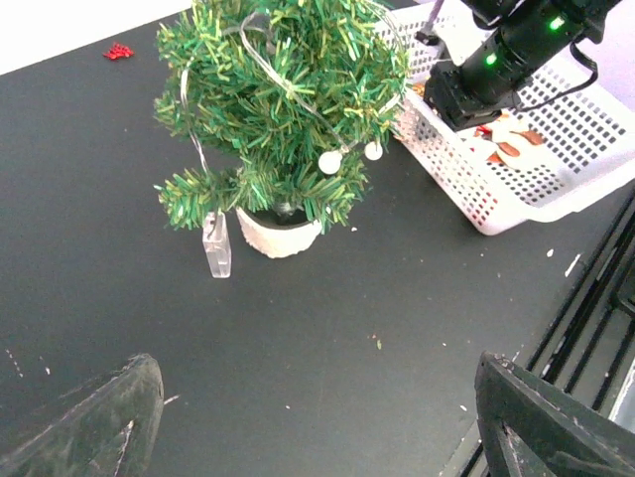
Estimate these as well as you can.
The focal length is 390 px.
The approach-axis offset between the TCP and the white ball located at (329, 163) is 20.0 centimeters.
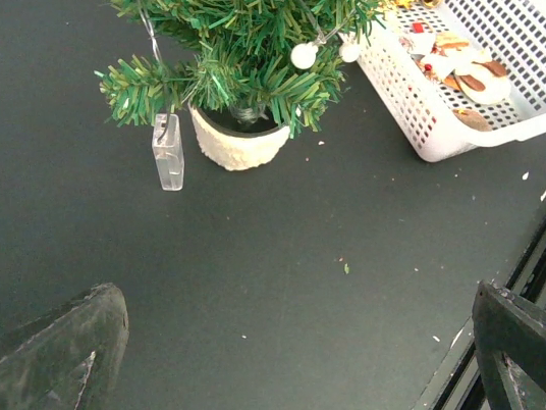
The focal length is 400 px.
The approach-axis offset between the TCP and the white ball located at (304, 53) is 17.6 centimeters.
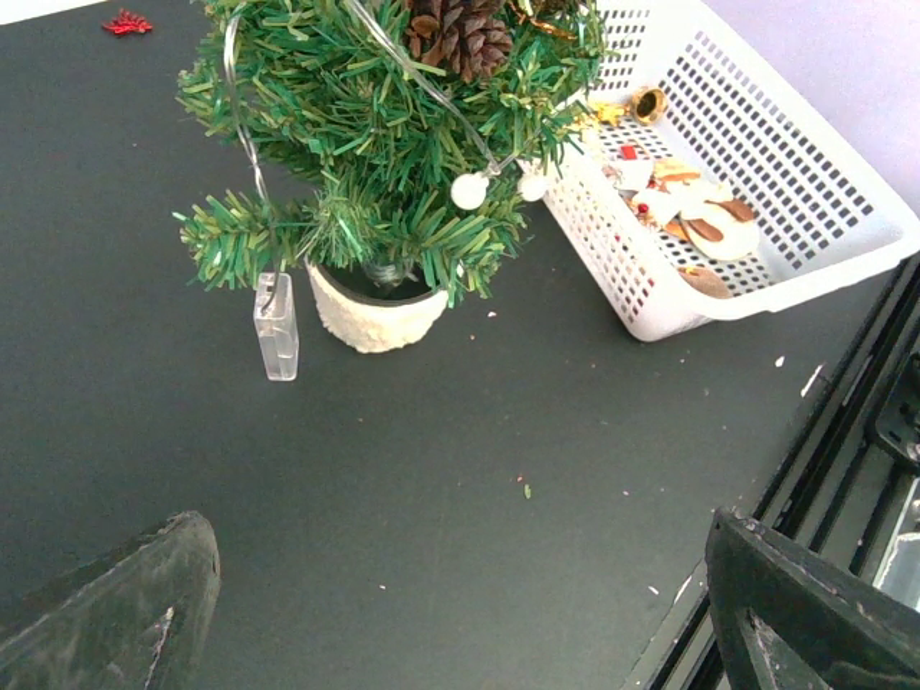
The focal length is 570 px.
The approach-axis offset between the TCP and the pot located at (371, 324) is 25.3 centimeters.
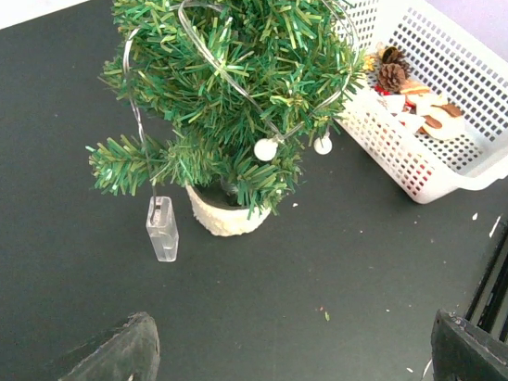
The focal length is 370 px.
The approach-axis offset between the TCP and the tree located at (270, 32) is 16.4 centimeters.
